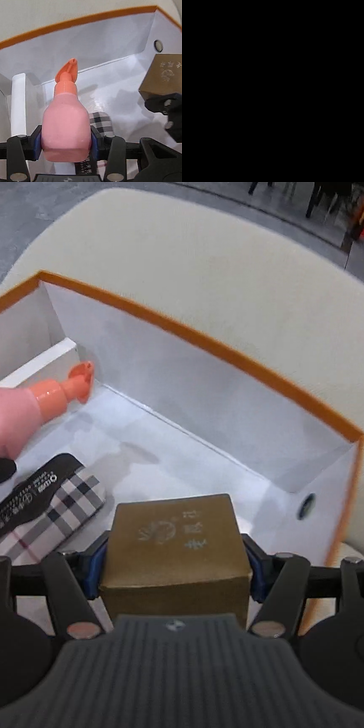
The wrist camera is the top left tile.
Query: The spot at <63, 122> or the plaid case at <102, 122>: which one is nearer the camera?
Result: The spot at <63, 122>
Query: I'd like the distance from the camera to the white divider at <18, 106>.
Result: Around 19.2 centimetres
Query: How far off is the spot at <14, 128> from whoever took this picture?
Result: Around 17.6 centimetres
